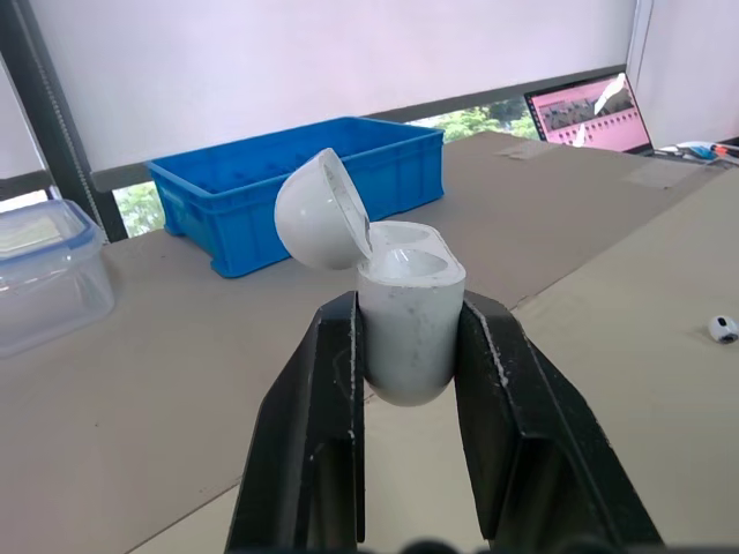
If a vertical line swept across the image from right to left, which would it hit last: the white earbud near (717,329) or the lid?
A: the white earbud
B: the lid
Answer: B
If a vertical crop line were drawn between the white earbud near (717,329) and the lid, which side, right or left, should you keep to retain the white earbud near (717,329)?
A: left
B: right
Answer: B
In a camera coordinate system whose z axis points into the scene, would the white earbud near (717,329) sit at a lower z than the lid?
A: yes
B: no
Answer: B
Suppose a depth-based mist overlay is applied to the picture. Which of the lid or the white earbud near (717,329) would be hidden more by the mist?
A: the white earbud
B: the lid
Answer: A
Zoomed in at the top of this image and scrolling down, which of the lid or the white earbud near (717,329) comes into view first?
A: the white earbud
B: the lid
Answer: B
